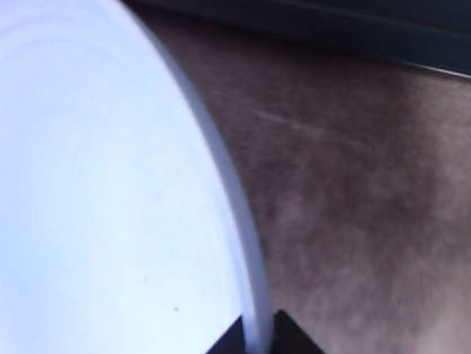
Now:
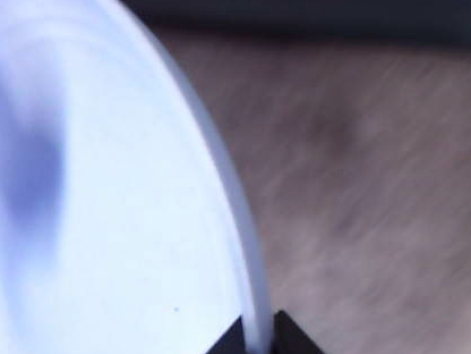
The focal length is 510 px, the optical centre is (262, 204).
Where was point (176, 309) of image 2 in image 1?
moved
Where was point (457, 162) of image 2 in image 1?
out of view
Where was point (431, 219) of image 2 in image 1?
[460, 328]
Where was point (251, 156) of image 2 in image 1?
hidden
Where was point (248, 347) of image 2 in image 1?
on the gripper
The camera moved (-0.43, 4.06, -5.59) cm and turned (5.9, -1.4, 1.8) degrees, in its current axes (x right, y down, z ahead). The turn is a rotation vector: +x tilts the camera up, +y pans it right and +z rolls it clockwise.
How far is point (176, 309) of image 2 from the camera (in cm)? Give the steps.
Same point in image 1: it moved, so can't triangulate
Estimated depth ≈ 14.3 cm
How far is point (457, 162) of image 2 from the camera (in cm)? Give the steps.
Same point in image 1: out of view, so can't triangulate
Estimated depth ≈ 18.7 cm
